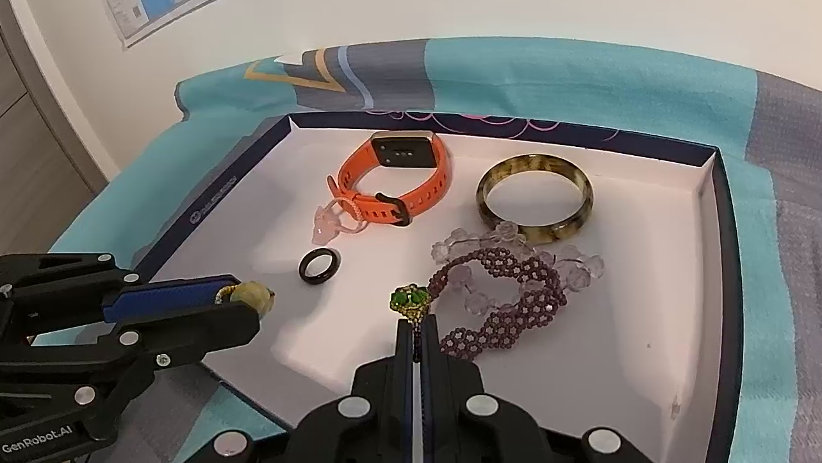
### Do you know how wide the orange watch near column 394, row 149 is, in cm? Number only.
6.9

